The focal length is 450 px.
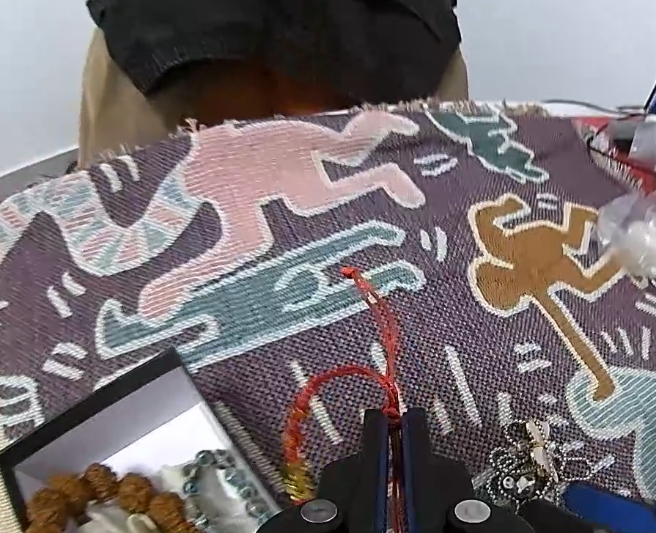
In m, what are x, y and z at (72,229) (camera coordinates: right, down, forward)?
(-0.198, -0.032, 0.308)

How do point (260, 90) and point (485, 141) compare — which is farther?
point (260, 90)

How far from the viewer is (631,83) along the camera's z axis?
2.356ft

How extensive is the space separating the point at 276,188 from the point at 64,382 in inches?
8.30

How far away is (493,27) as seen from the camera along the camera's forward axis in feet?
3.361

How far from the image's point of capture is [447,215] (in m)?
0.347

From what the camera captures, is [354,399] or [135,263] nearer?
[354,399]

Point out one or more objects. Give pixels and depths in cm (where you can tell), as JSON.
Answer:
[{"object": "red cord bracelet", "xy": [380, 324]}, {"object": "purple woven cloth", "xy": [270, 207], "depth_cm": 33.8}]

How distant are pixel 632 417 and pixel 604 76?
839 millimetres

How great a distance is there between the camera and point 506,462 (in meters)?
0.214

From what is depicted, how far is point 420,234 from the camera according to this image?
33.0cm

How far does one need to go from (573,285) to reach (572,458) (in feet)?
0.471

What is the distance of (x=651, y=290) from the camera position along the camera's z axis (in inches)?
12.39

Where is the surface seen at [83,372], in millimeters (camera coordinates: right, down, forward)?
(-149, 59, 237)

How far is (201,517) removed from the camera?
17.9 centimetres

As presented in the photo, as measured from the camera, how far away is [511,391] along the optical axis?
0.813ft

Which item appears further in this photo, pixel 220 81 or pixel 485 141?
pixel 220 81

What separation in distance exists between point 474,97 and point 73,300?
1.188 meters
